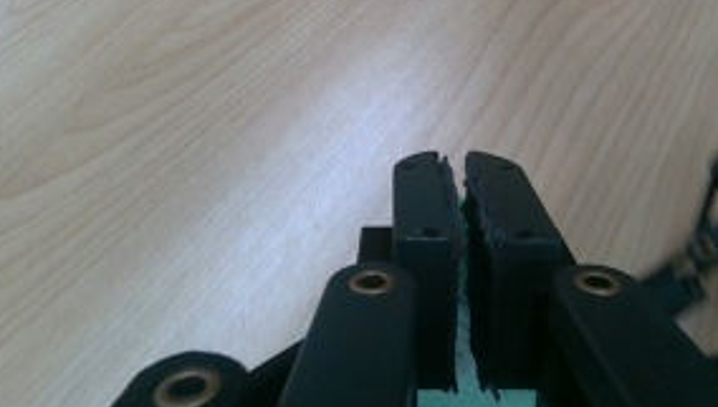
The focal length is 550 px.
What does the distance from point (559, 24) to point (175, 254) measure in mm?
177

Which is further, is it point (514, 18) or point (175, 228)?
point (514, 18)

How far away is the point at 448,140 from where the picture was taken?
0.660 ft

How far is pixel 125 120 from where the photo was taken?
0.648 ft

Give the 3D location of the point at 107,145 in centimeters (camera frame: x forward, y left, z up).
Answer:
(19.3, 8.3, 1.9)

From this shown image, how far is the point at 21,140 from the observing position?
0.632 feet

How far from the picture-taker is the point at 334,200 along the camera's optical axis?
0.19m

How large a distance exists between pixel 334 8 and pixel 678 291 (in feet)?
0.53

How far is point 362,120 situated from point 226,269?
2.80 inches

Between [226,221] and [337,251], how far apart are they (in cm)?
3.8

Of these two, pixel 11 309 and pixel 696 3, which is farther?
pixel 696 3

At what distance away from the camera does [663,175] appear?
20.1 centimetres

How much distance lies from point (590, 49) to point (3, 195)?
222 mm

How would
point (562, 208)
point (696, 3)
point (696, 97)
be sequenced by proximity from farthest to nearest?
point (696, 3), point (696, 97), point (562, 208)

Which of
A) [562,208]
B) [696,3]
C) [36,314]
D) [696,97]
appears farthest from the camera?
[696,3]

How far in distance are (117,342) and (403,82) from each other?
130 millimetres

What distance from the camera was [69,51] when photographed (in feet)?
0.68

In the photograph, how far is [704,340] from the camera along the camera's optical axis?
17.7 centimetres

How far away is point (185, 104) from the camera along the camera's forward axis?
0.659ft

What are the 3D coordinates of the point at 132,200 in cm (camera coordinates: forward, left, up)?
(18.6, 7.3, 0.1)

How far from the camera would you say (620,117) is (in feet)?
0.69

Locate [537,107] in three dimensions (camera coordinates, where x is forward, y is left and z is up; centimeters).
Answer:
(20.9, -7.0, 3.8)

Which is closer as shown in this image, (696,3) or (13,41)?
(13,41)
